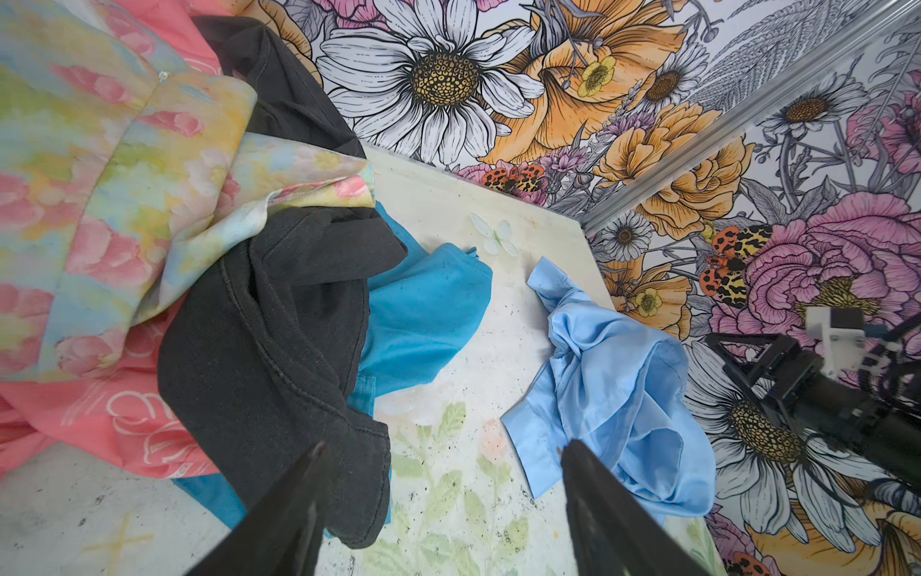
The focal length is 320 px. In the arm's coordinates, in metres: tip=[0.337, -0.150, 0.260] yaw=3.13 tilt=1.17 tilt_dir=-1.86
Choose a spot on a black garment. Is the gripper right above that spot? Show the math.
Black garment: pixel (264, 341)
Spot straight below the gripper: (280, 504)
Gap right in the image ~ -0.053 m
Gap up in the image ~ 0.061 m
Image right, in the arm's axes = (cos(yaw), sin(yaw)) = (cos(3.13), sin(3.13)) = (-1.000, 0.012)
Image up, in the arm's axes = (-sin(yaw), cos(yaw)) = (-0.012, -1.000)
Move = gap right * image right + gap up * image up = -0.053 * (-1.000, 0.012) + 0.061 * (-0.012, -1.000) = (0.052, -0.062) m
New position = tip + move = (0.337, -0.150) + (0.052, -0.062) = (0.389, -0.212) m
Distance to move = sqrt(0.052**2 + (-0.062)**2) = 0.081 m
Lined up (within 0.02 m)? 0.081 >= 0.02, so no
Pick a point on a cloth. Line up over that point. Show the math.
Cloth: pixel (606, 392)
Spot straight below the gripper: (280, 504)
Gap right in the image ~ 0.387 m
Gap up in the image ~ 0.125 m
Image right, in the arm's axes = (cos(yaw), sin(yaw)) = (cos(3.13), sin(3.13)) = (-1.000, 0.012)
Image up, in the arm's axes = (-sin(yaw), cos(yaw)) = (-0.012, -1.000)
Move = gap right * image right + gap up * image up = 0.387 * (-1.000, 0.012) + 0.125 * (-0.012, -1.000) = (-0.389, -0.120) m
New position = tip + move = (0.337, -0.150) + (-0.389, -0.120) = (-0.052, -0.270) m
Distance to move = sqrt((-0.389)**2 + (-0.120)**2) = 0.407 m
Lined up already (within 0.02 m)? 0.407 >= 0.02, so no
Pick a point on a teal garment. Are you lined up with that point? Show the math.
Teal garment: pixel (430, 296)
Spot straight below the gripper: (280, 504)
Gap right in the image ~ 0.112 m
Gap up in the image ~ 0.202 m
Image right, in the arm's axes = (cos(yaw), sin(yaw)) = (cos(3.13), sin(3.13)) = (-1.000, 0.012)
Image up, in the arm's axes = (-sin(yaw), cos(yaw)) = (-0.012, -1.000)
Move = gap right * image right + gap up * image up = 0.112 * (-1.000, 0.012) + 0.202 * (-0.012, -1.000) = (-0.114, -0.201) m
New position = tip + move = (0.337, -0.150) + (-0.114, -0.201) = (0.223, -0.351) m
Distance to move = sqrt((-0.114)**2 + (-0.201)**2) = 0.231 m
Lined up (within 0.02 m)? 0.231 >= 0.02, so no
